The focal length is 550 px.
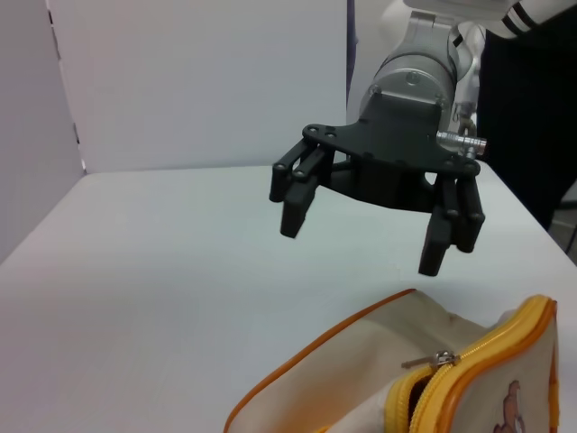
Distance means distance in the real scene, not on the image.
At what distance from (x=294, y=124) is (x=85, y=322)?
1.465 ft

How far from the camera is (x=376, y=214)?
67.9 centimetres

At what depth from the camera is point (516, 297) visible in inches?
20.36

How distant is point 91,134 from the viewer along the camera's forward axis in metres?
0.83

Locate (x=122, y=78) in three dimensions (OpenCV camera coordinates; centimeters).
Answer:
(-23.3, -20.5, 80.3)

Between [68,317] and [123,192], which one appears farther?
[123,192]

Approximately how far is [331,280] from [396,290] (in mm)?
65

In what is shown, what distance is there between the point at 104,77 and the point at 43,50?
0.09m

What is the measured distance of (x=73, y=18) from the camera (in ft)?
2.53

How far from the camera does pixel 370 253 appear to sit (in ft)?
1.97

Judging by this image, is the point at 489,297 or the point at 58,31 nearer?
the point at 489,297

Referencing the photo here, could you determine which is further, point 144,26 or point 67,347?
point 144,26

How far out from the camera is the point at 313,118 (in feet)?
2.73

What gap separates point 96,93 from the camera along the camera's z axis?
2.657 feet

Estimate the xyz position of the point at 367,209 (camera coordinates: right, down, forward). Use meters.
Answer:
(0.107, -0.012, 0.690)

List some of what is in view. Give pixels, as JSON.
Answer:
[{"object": "yellow track", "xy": [469, 364]}]

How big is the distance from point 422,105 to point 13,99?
53.4 centimetres

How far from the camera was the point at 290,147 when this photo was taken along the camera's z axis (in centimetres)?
85.0
